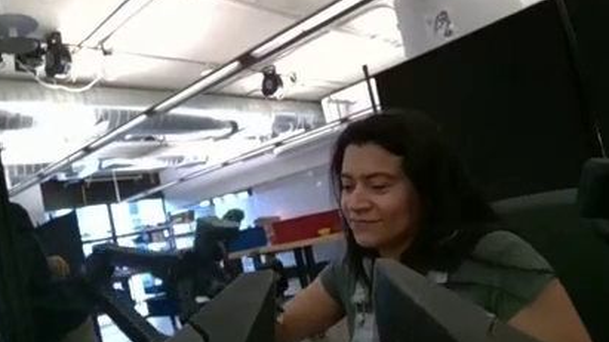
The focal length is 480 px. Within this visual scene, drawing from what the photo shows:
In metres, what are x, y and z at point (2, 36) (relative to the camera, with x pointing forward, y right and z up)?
(3.050, -1.984, 0.887)

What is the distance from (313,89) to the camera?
5005 mm

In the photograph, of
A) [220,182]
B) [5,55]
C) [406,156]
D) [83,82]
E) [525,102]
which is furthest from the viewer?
[220,182]

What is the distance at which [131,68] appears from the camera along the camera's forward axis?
4.049 metres

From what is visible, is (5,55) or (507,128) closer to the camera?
(507,128)

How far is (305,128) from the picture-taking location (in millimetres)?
5097

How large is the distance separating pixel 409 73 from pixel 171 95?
123.49 inches

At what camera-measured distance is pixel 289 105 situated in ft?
16.767

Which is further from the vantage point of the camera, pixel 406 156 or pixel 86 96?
pixel 86 96

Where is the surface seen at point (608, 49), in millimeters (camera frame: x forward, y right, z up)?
(1083, 655, 262)

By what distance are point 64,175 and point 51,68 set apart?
4.977ft

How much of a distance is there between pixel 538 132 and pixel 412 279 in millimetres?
1189

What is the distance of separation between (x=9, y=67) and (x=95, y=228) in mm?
1761

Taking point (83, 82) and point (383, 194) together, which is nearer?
point (383, 194)

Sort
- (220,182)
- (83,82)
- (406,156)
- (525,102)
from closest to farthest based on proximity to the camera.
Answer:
(406,156)
(525,102)
(83,82)
(220,182)

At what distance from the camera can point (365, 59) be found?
4709mm

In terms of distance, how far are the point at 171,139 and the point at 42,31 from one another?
1823 millimetres

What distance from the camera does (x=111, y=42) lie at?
360.3cm

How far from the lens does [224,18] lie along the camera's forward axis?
3663mm

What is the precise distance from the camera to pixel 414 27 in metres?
2.012

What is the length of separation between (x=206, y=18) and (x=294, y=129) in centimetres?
174.5

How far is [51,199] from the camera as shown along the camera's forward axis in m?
4.605

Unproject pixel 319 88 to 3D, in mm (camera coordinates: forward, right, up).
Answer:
(4991, 145, 848)
